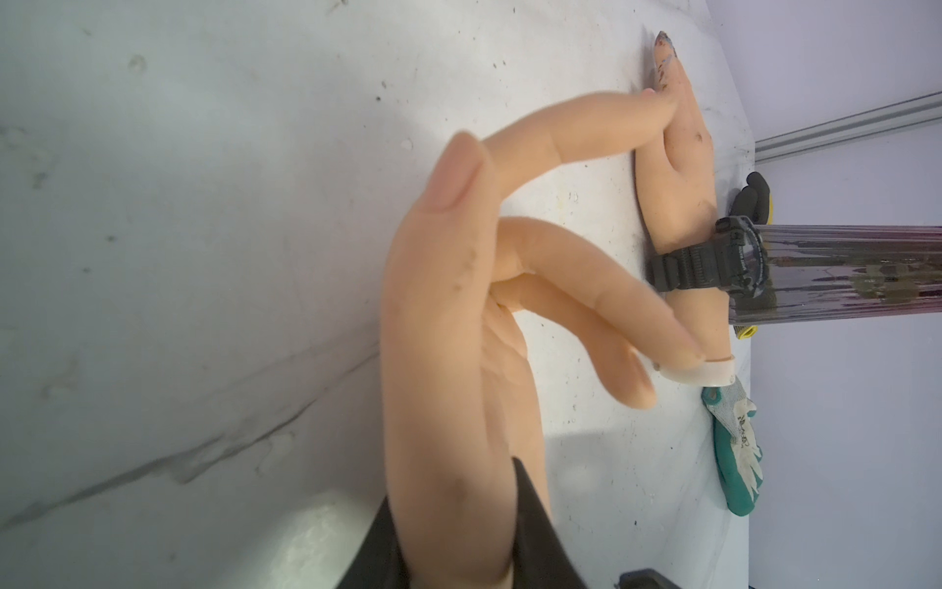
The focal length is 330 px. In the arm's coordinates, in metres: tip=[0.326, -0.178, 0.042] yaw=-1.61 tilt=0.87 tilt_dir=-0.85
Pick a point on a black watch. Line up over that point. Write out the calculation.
Black watch: pixel (724, 262)
Spot straight below the gripper: (411, 448)
Offset right in the image ≈ 0.205 m
Offset up in the image ≈ 0.077 m
Image right, in the arm's axes = (cos(yaw), sin(yaw)) = (cos(-1.61), sin(-1.61)) = (-0.039, -0.999)
Image up, in the arm's axes = (-sin(yaw), cos(yaw)) = (0.999, -0.039)
Move = offset right × image right + offset up × image up = 0.205 × (-0.039, -0.999) + 0.077 × (0.999, -0.039) = (0.069, -0.208) m
Target = tip + move = (0.326, -0.178) + (0.069, -0.208) = (0.395, -0.386) m
Length of the move = √(0.069² + (-0.208)²) = 0.219 m
Lined up to begin with (within 0.02 m)? 0.219 ≥ 0.02, so no
